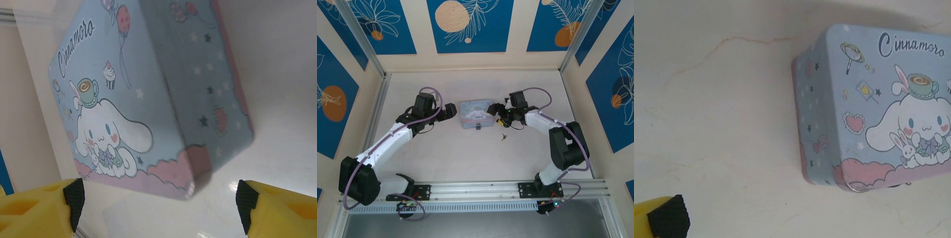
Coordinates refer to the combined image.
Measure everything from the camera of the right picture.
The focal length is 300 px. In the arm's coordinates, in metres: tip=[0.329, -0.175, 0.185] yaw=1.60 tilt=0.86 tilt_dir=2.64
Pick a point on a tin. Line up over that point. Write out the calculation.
Tin: at (885, 109)
Spot straight below the gripper: (723, 193)
Offset right in the picture ≈ 0.105 m
Offset up in the picture ≈ 0.064 m
Picture right, in the arm's axes = (cos(yaw), sin(yaw)) = (cos(1.60), sin(1.60)) = (-0.029, 1.000)
Picture up, in the arm's axes = (-sin(yaw), cos(yaw)) = (-1.000, -0.029)
Move = offset right * picture right + offset up * picture up = 0.105 * (-0.029, 1.000) + 0.064 * (-1.000, -0.029) = (-0.067, 0.103) m
Goal = tip + move = (0.329, -0.175) + (-0.067, 0.103) = (0.262, -0.072) m
Length of the move = sqrt((-0.067)^2 + 0.103^2) = 0.123 m
Lined up to begin with (within 0.02 m)? 0.123 >= 0.02, so no
